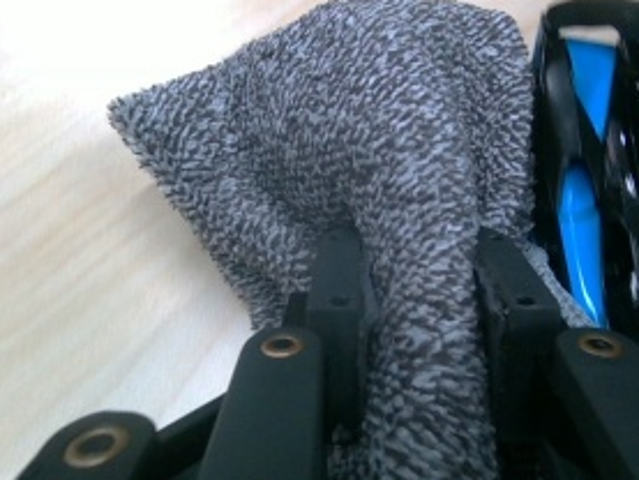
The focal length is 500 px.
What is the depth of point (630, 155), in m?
0.12
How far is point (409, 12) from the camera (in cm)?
9.6
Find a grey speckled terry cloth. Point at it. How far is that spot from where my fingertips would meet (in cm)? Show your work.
Where the fingertips would meet: at (407, 268), depth ≈ 11.4 cm
Grey speckled terry cloth: at (356, 125), depth ≈ 8.7 cm
Ahead = object depth - fingertip depth = 8.7 - 11.4 = -2.7 cm
Right of the fingertips ≈ -1.1 cm
Down from the fingertips ≈ -2.6 cm
Distance = √(ahead² + right² + down²) = √((-2.7)² + (-1.1)² + (-2.6)²) = 3.9 cm
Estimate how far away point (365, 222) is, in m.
0.09
